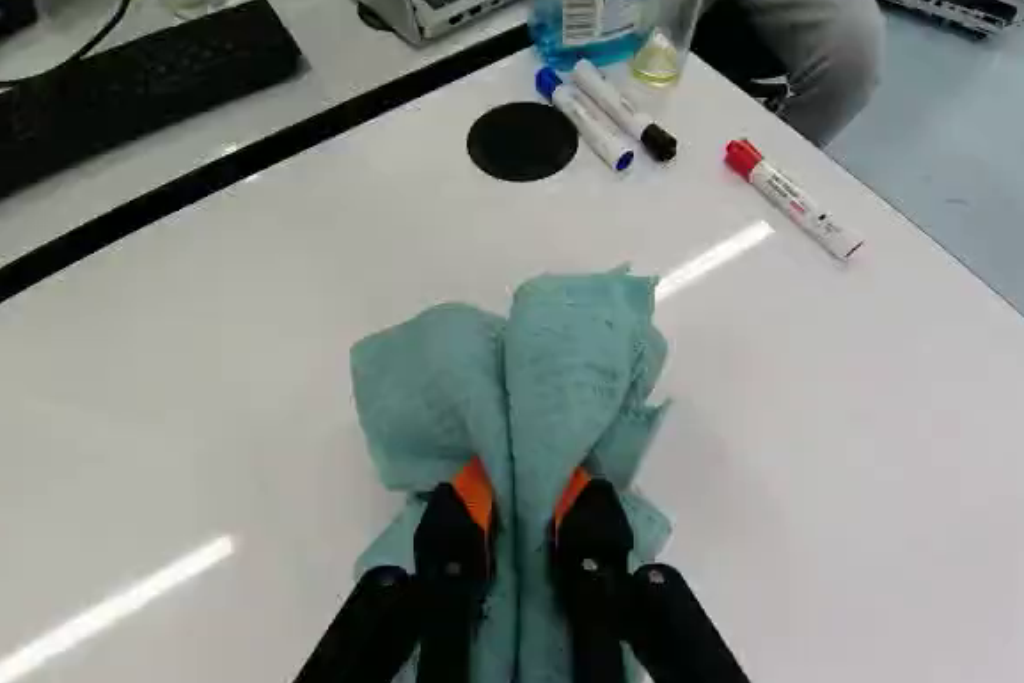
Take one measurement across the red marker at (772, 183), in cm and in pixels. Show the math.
Actual size ≈ 12.0 cm
Opposite edges: (728, 144), (850, 252)
Apparent size = √((850 − 728)² + (252 − 144)²) = 163 px
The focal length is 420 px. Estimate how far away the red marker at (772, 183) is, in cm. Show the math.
Depth = focal length × actual size / apparent size = 420 × 12.0 / 163 = 30.9 cm
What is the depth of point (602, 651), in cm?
10.0
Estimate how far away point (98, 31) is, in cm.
41.2
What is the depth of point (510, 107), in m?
0.36
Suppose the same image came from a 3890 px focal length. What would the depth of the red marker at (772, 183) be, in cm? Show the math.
Depth = focal length × actual size / apparent size = 3890 × 12.0 / 163 = 286.4 cm
